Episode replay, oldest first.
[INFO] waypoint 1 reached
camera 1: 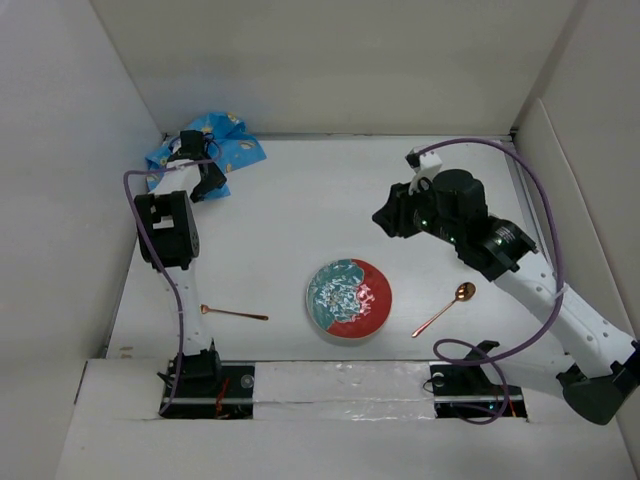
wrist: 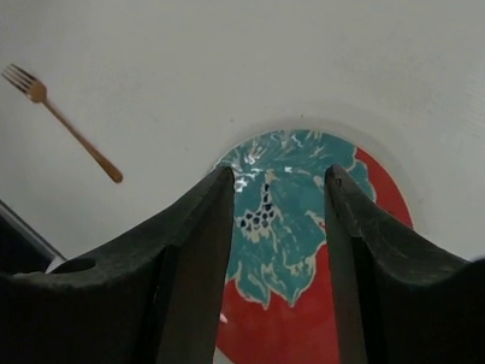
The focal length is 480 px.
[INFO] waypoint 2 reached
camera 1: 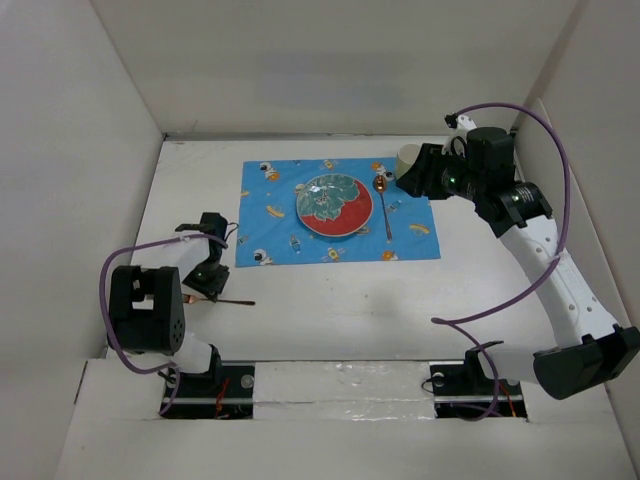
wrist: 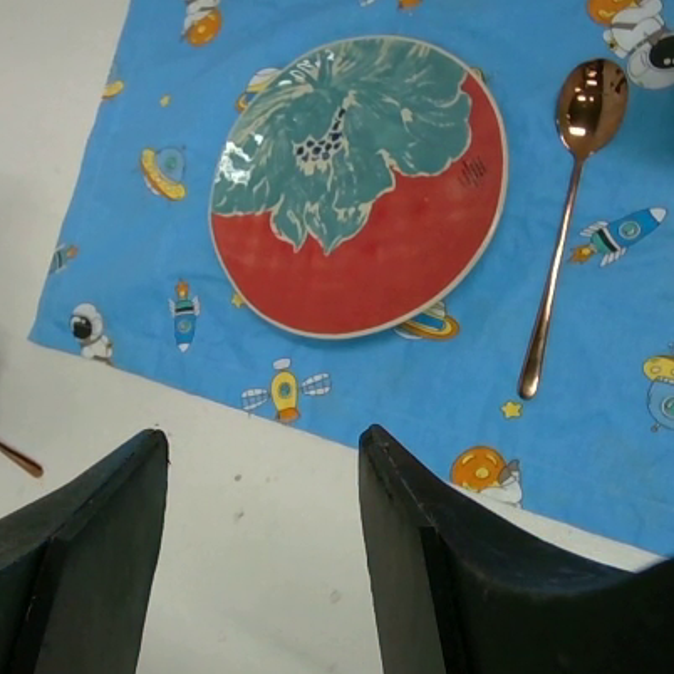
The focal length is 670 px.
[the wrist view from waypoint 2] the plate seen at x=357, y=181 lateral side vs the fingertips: right
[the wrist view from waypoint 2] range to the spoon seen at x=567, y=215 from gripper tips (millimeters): 330
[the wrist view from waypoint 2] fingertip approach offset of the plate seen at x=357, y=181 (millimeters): 311
